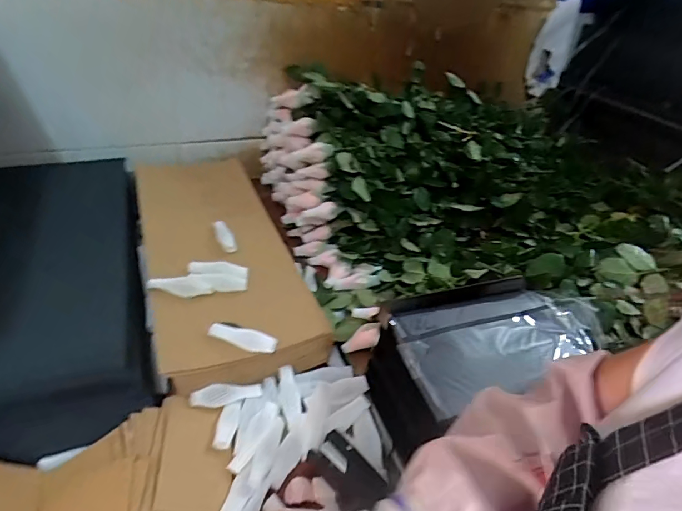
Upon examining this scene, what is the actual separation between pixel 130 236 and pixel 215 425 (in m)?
0.35

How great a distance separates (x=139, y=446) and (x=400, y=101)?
78.4 cm

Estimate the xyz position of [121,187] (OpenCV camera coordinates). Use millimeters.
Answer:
(-409, -127, 812)

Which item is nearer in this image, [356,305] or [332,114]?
[356,305]

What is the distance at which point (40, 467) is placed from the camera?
465 mm

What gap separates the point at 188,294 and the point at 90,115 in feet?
1.64

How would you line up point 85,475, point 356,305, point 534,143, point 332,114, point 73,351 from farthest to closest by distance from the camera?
1. point 534,143
2. point 332,114
3. point 356,305
4. point 73,351
5. point 85,475

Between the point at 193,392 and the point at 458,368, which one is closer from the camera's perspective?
the point at 458,368

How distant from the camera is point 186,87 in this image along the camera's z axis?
89.1 cm

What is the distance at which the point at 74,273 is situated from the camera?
590 millimetres

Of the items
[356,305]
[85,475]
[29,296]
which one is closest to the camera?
[85,475]

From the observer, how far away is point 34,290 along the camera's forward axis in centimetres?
55.3

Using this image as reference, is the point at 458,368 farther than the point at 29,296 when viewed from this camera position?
No

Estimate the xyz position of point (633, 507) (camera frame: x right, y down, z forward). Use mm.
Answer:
(143, 124, 213)

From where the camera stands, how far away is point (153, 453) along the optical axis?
1.499 feet

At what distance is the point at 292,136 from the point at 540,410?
2.197 ft

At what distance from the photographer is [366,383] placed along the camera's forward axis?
56.7cm

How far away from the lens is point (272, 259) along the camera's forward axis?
69.2 cm

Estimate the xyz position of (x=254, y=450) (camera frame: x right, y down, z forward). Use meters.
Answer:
(-0.100, 0.226, 0.505)

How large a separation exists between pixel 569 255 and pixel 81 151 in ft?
3.07

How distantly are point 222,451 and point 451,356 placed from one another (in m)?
0.28

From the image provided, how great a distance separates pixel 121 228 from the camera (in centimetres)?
69.9

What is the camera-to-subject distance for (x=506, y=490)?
31.1 centimetres
